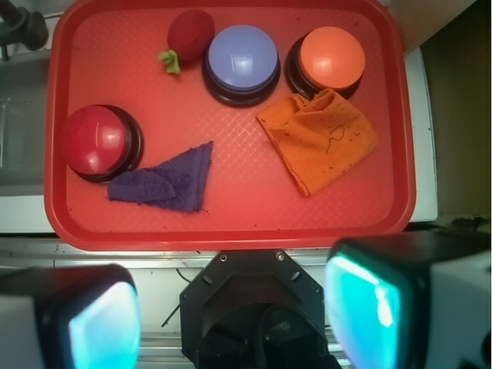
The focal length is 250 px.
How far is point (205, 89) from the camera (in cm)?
28.7
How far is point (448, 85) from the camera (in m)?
0.275
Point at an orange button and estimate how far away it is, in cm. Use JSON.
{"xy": [332, 58], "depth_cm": 25.3}
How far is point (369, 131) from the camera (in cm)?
27.0
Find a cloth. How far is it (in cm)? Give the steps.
Pixel: (319, 139)
Endpoints: (297, 94), (344, 172)
Apparent size = sqrt((344 - 297)^2 + (172 - 94)^2) = 91 px
Real size: about 9.9 cm
Distance from the camera = focal length * real size / apparent size = 250 * 9.9 / 91 = 27.2 cm
